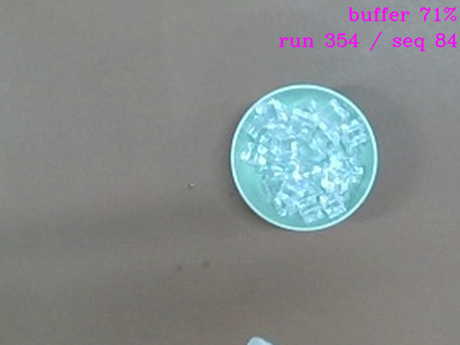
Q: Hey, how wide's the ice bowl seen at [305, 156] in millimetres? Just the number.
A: 137
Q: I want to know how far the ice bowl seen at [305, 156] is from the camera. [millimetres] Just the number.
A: 609
